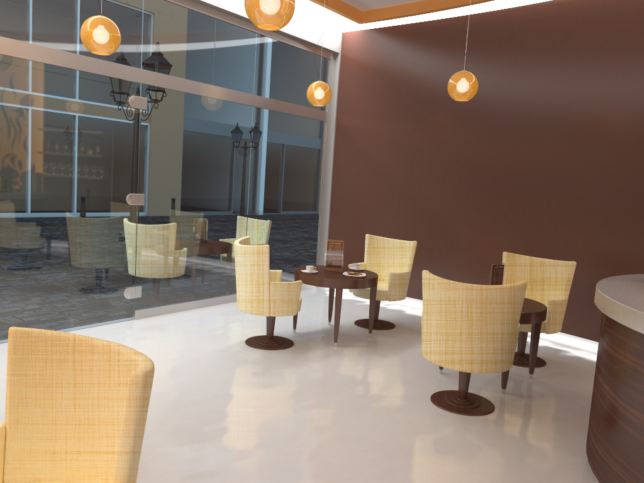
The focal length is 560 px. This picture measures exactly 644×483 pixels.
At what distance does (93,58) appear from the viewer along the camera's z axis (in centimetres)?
531

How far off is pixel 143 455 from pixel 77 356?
54.8 inches

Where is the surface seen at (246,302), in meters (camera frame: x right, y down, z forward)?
(-0.71, 0.56, 5.19)

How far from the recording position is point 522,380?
4.87m

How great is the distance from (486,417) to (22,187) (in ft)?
14.2

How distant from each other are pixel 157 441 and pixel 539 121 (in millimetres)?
5314

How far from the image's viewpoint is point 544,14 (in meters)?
6.33

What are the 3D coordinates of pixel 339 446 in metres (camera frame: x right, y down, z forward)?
(0.11, 1.26, 3.43)

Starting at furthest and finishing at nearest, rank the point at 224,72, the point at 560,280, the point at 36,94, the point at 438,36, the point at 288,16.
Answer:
the point at 438,36
the point at 224,72
the point at 560,280
the point at 36,94
the point at 288,16

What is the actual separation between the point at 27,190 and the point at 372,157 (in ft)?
14.9

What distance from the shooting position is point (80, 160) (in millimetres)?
5337

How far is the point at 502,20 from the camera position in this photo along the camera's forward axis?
669 cm

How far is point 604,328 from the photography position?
10.4 ft

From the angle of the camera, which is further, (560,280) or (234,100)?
(234,100)

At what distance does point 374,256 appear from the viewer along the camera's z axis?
673 centimetres

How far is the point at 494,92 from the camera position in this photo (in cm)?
679

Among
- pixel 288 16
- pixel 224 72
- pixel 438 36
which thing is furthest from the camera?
pixel 438 36

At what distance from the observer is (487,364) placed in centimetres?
390

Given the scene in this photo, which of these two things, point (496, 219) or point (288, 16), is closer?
point (288, 16)

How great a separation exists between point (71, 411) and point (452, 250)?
584 centimetres

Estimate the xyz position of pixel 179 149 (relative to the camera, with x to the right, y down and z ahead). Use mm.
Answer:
(-1593, -1024, 6239)

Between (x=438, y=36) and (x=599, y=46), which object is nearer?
(x=599, y=46)

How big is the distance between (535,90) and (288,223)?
3.59 meters
